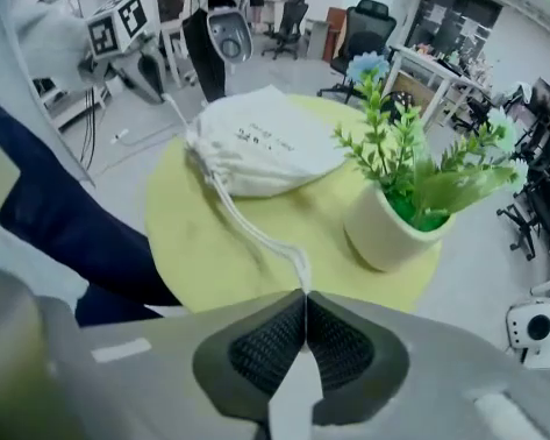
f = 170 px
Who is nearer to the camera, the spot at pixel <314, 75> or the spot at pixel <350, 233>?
the spot at pixel <350, 233>

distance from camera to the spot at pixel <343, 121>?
32 cm

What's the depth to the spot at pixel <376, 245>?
16 cm

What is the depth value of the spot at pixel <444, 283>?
76 cm

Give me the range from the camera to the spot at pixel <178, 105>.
169 cm

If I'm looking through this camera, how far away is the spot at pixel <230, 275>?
19 cm

